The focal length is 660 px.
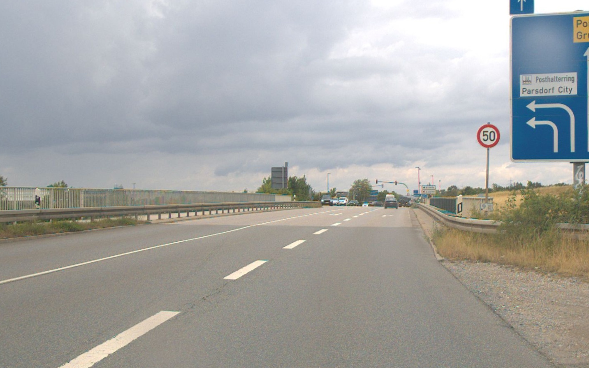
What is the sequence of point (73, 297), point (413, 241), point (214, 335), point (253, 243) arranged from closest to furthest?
point (214, 335), point (73, 297), point (253, 243), point (413, 241)

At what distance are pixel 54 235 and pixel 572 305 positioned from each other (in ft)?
51.7

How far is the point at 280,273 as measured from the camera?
38.8 feet

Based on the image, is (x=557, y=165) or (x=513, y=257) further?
(x=557, y=165)

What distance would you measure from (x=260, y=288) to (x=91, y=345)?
3951mm

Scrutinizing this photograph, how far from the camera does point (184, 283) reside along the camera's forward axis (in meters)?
10.5

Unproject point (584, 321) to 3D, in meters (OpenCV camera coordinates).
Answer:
(3.24, 1.46, 7.27)

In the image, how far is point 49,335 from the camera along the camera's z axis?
6765 mm

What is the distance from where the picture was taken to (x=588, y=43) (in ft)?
51.7

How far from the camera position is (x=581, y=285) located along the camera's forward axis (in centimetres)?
974

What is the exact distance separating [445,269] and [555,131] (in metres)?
5.57

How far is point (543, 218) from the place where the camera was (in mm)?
13659

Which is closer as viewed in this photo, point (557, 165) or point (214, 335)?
point (214, 335)

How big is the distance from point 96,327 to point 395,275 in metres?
5.85

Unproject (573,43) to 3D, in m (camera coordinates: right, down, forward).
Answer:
(6.53, -3.13, 15.22)

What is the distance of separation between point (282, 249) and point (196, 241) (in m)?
3.59

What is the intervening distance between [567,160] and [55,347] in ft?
44.4

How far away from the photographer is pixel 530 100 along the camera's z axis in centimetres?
1620

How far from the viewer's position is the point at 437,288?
33.1 ft

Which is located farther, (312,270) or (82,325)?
(312,270)

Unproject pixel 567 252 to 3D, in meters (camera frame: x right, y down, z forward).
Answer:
(5.06, 1.21, 12.07)

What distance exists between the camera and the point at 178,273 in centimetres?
1177

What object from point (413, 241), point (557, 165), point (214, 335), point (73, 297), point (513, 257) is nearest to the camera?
point (214, 335)
